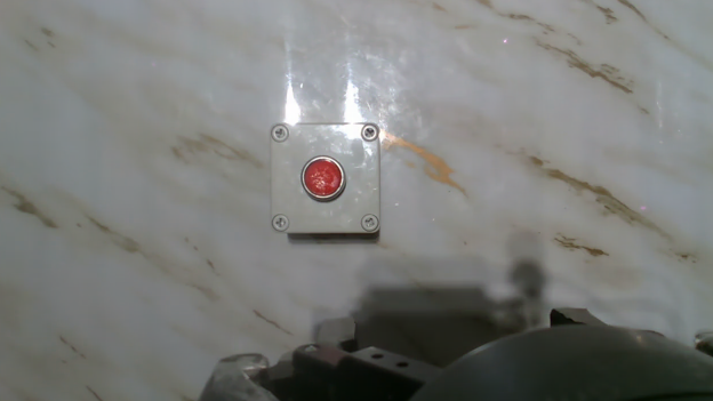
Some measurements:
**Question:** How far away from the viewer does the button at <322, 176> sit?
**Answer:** 336 mm.

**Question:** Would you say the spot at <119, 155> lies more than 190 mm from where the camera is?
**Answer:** yes

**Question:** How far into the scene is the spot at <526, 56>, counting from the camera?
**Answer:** It's about 423 mm away.

